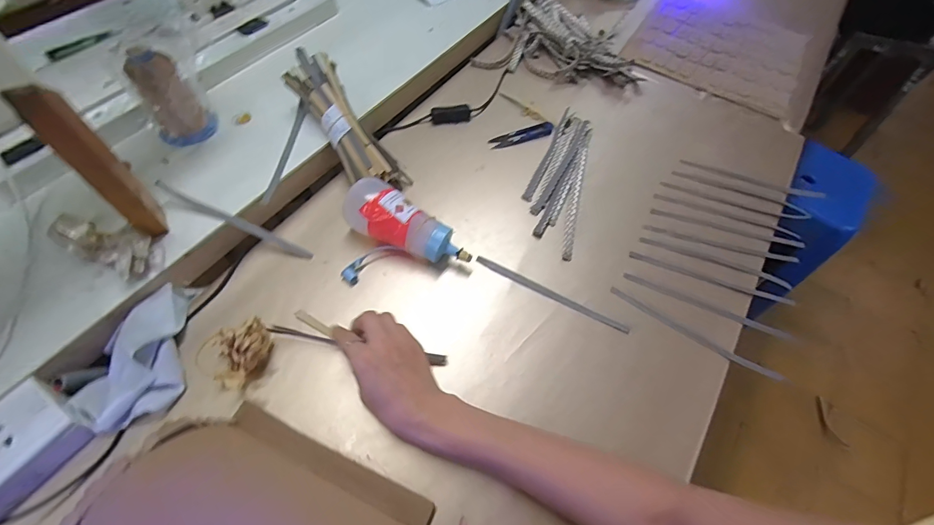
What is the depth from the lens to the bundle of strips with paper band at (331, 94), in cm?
54.6
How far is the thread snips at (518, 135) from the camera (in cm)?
61.2
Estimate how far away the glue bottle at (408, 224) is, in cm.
48.7
